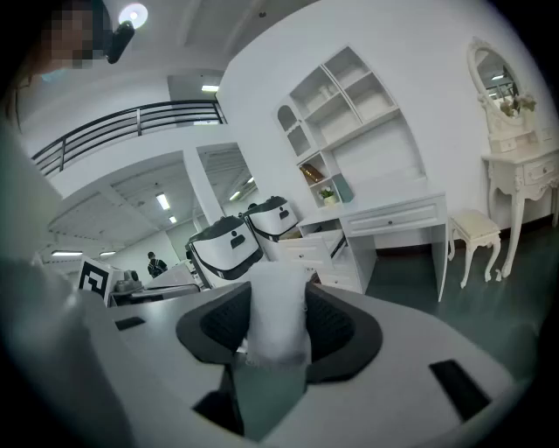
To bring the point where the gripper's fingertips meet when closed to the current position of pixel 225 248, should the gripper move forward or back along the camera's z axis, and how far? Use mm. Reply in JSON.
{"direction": "forward", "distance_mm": 942}

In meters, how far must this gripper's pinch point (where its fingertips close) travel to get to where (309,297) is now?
0.034

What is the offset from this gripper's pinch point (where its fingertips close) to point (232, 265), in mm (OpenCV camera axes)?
(-398, 315, 939)

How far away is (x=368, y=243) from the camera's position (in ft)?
3.714

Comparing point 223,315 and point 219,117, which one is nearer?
point 223,315

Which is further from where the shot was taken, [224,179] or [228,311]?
[224,179]

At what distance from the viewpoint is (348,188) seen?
3.603ft

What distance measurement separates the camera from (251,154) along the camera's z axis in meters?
2.023

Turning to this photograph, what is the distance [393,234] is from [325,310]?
155.0 cm

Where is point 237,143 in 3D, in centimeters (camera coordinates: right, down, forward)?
(-82.3, -147.8, 220.4)

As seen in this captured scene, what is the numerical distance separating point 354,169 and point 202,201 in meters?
1.927

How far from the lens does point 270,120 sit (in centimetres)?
149.3

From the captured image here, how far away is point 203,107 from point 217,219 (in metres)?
2.478

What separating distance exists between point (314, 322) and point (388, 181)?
1.324 metres

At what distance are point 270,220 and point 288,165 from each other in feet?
2.475

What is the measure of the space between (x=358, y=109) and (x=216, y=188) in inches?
191.19

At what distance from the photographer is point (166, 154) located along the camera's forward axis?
1.453 m

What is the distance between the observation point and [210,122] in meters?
2.153

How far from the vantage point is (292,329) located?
0.080 meters

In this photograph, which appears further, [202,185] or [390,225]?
[202,185]

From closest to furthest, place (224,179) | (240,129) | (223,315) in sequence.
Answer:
1. (223,315)
2. (240,129)
3. (224,179)

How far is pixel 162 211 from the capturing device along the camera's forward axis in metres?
3.621

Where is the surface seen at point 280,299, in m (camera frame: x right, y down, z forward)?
(0.000, 0.057, 0.088)

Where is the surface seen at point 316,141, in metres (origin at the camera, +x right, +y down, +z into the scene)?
(0.312, -0.704, 1.033)

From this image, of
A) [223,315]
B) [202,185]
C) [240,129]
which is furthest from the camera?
[240,129]

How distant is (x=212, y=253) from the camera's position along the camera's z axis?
101.5 centimetres

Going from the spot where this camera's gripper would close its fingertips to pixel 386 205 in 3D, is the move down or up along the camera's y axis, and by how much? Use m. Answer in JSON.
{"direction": "up", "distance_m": 0.142}
